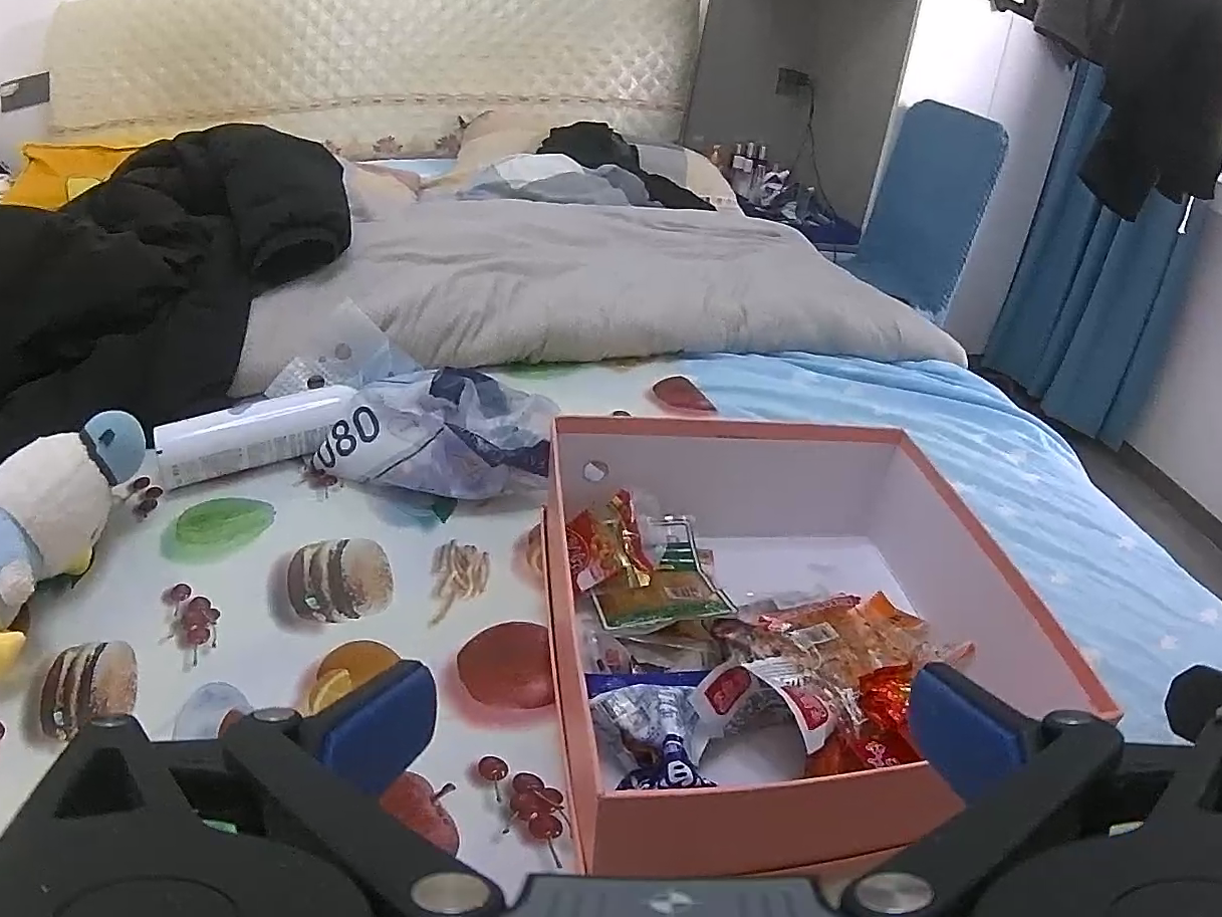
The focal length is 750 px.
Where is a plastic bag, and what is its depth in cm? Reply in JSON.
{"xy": [450, 433], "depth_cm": 61.0}
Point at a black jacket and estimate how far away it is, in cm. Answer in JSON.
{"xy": [75, 352], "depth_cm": 57.2}
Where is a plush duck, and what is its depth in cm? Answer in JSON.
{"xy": [70, 483], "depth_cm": 44.0}
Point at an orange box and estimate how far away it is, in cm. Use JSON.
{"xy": [795, 505], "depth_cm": 65.9}
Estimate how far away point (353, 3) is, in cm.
147.4
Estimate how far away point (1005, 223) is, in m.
2.199
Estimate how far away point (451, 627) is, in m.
0.531
